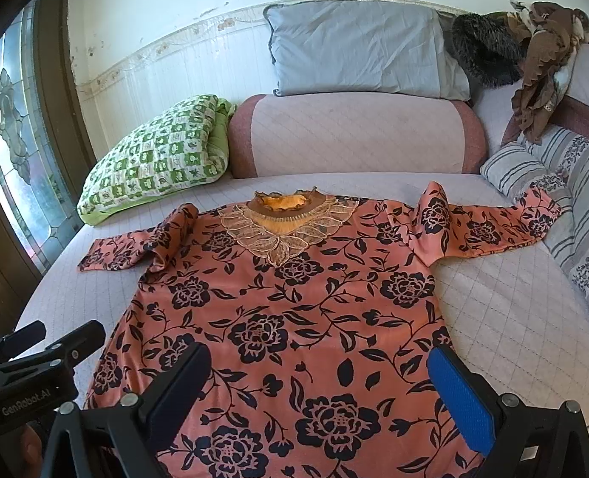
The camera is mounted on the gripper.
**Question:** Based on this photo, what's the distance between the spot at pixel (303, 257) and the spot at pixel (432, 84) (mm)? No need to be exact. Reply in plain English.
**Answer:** The estimated distance from the spot at pixel (432, 84) to the spot at pixel (303, 257) is 730 mm.

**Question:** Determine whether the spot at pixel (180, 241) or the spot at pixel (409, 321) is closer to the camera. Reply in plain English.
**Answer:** Looking at the spot at pixel (180, 241) and the spot at pixel (409, 321), what sits nearer the lens is the spot at pixel (409, 321).

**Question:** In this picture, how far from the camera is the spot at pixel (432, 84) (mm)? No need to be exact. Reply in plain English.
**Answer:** In camera coordinates, the spot at pixel (432, 84) has a depth of 667 mm.

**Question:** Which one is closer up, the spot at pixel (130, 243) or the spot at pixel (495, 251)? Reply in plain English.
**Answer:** Out of the spot at pixel (130, 243) and the spot at pixel (495, 251), closest to the camera is the spot at pixel (495, 251).

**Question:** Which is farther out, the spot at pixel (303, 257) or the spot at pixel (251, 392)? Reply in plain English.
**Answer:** Ranking the spot at pixel (303, 257) and the spot at pixel (251, 392) by depth, the farther comes out as the spot at pixel (303, 257).

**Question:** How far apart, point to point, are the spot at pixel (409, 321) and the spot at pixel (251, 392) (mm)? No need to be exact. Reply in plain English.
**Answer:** The real-world distance between the spot at pixel (409, 321) and the spot at pixel (251, 392) is approximately 217 mm.

